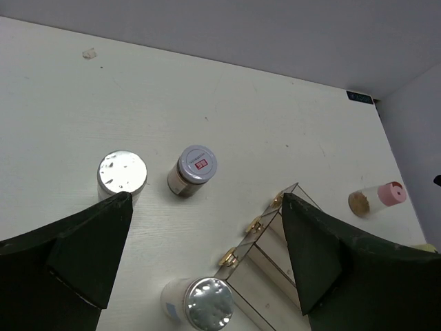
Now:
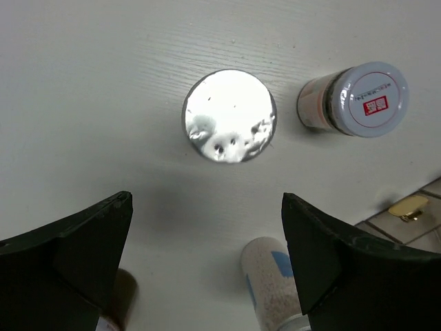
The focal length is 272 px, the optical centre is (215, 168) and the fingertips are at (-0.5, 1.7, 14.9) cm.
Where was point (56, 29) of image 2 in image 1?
out of view
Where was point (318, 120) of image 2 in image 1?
[180, 184]
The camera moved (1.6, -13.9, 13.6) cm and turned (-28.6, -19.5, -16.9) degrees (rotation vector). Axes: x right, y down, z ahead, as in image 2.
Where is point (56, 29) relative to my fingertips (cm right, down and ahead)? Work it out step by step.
In image 1: out of view, so can't triangulate
Depth by eye: about 28.1 cm
Right of the camera: about -16.7 cm
Down from the camera: about -14.6 cm
Offset = (right, down, depth) - fingertips = (-16.7, -14.6, 28.1) - (-0.5, 1.7, 14.9) = (-16.2, -16.3, 13.2) cm
If I closed now, would that point be between the fingertips? no
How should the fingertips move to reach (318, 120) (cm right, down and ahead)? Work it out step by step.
In image 1: (180, 184)
Lens distortion: small
With the camera's turn undone = (180, 184) rotated by (28.6, 19.5, 16.9) degrees = (294, 42)
Disparity in y = 42 - 120 = -78 px
Pixels from centre = 42 - 168 = -126 px
Depth = (focal length * move down - pixels from centre * move ahead) / disparity = (272 * (-13.9) - (-126) * 13.6) / (-78) = (-3780.8 - (-1713.6)) / (-78) = -2067.2 / (-78) = 26.5 cm
Right of the camera = (x - centre x) * depth / focal length = (318 - 215) * 26.5 / 272 = 10.0 cm
Down from the camera = (y - centre y) * depth / focal length = (120 - 168) * 26.5 / 272 = -4.7 cm
Offset = (right, down, depth) - fingertips = (10.0, -4.7, 26.5) - (-0.5, 1.7, 14.9) = (10.5, -6.4, 11.6) cm
If I closed now, would that point be between the fingertips? no
